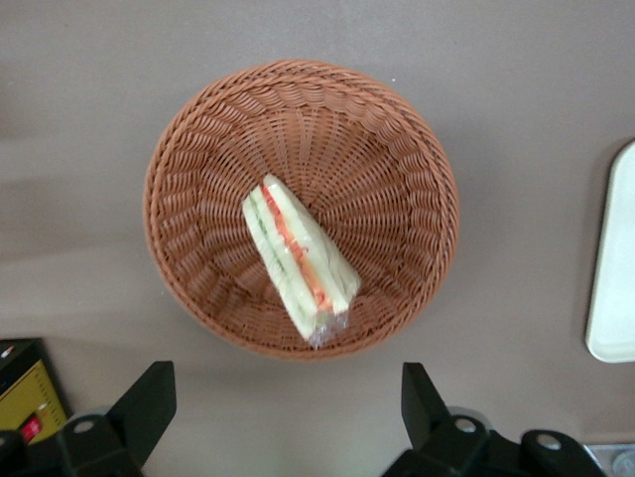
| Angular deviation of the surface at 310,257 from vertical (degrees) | 48 deg |
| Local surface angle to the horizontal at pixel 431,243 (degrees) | 65 deg |
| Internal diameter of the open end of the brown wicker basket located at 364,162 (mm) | 273 mm |
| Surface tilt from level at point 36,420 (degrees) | 87 deg |
